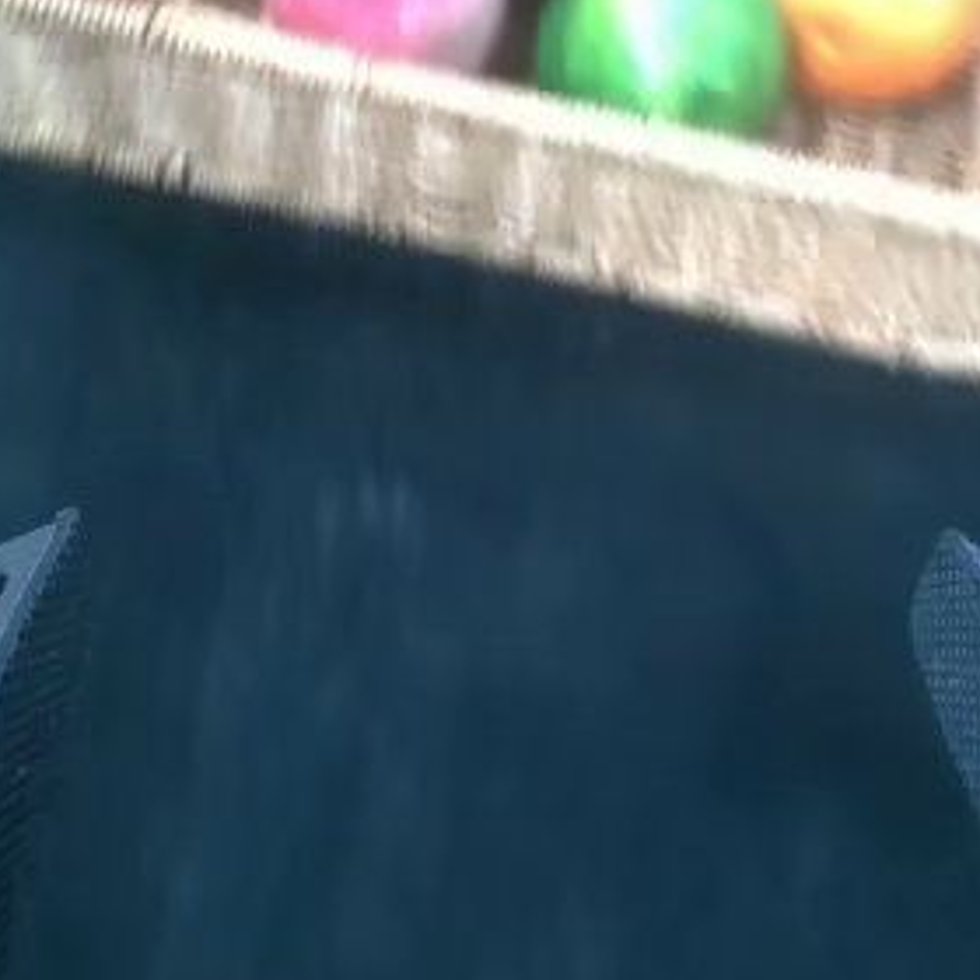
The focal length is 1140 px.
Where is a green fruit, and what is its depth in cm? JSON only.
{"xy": [656, 47], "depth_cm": 29.9}
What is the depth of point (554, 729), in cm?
30.8
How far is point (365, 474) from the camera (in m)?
0.326
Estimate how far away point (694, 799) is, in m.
0.304
